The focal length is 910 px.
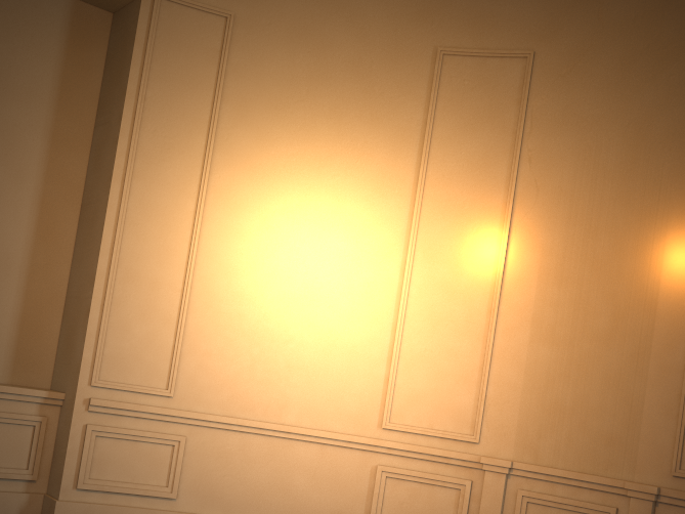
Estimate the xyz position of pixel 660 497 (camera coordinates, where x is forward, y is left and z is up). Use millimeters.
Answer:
(5432, -1963, -1474)

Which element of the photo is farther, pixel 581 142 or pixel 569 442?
pixel 581 142

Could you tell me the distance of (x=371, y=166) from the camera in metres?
6.77

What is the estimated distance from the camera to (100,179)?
6.60 meters

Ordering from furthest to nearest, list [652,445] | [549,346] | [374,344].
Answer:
[374,344] > [549,346] > [652,445]

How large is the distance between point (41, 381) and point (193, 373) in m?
1.12

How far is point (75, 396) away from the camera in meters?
6.20

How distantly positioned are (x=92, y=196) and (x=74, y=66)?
3.20 ft

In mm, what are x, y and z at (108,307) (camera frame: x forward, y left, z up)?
(6313, 1619, -354)

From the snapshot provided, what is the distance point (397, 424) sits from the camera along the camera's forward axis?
21.0 ft

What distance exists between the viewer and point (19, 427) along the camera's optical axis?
6208mm

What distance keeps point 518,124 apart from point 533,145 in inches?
7.7

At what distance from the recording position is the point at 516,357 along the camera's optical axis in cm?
622

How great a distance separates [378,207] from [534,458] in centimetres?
213

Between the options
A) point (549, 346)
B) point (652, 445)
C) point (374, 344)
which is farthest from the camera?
point (374, 344)

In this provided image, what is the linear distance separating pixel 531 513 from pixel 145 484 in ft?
8.81

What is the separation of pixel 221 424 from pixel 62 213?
6.35ft

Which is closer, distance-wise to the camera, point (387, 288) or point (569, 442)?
point (569, 442)

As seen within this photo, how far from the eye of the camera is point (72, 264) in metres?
6.75

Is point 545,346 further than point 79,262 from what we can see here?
No

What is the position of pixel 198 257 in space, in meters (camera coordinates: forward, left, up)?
(6.57, 1.03, -0.01)

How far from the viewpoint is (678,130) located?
5.95 metres

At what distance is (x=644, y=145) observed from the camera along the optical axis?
6078mm
